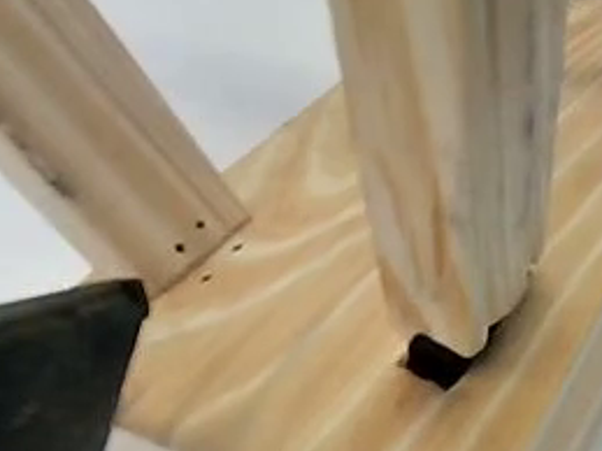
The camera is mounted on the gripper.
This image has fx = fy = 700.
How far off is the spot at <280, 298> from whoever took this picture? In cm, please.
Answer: Roughly 15.8 centimetres from the viewpoint.
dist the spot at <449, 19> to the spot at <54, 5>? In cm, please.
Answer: It's about 10.7 centimetres.
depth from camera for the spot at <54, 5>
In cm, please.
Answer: About 15.7 centimetres.
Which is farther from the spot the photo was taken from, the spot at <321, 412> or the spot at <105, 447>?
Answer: The spot at <321, 412>, it's more distant.
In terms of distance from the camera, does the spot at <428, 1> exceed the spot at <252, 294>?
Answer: no
